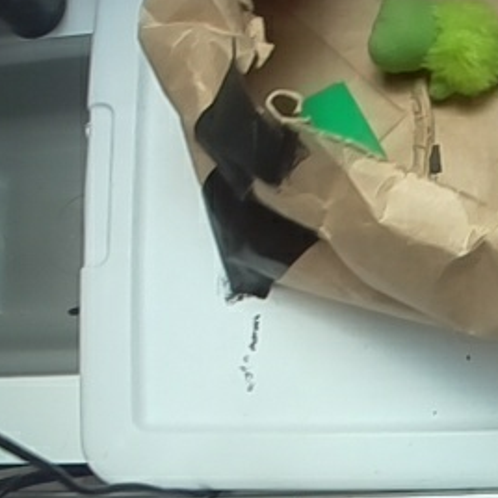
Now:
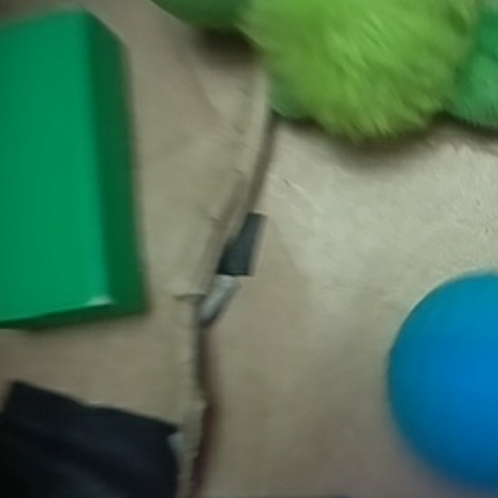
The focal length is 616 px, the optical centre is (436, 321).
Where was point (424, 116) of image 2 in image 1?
out of view
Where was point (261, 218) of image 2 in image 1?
[438, 146]
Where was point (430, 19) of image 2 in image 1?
[495, 38]
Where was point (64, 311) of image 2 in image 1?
hidden
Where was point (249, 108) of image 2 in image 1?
[419, 102]
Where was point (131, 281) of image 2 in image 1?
hidden
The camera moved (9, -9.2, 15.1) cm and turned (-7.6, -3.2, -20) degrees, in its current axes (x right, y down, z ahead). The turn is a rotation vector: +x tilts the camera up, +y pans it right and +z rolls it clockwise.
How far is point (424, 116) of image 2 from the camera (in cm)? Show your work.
In image 1: out of view, so can't triangulate
Estimated depth ≈ 11.3 cm
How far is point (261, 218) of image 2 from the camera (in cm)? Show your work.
In image 1: (438, 146)
Lens distortion: small
With the camera's turn undone = (438, 146) rotated by (7.6, 3.2, 20) degrees = (550, 73)
Parallax in x = 550 - 261 = 289 px
Pixels from centre = 550 - 436 = 114 px
Depth = (focal length · move right - pixels from centre · move ahead) / parallax = (616 · 9 - 114 · 15.1) / 289 = (5544 - 1721.4) / 289 = 3822.6 / 289 = 13.2 cm
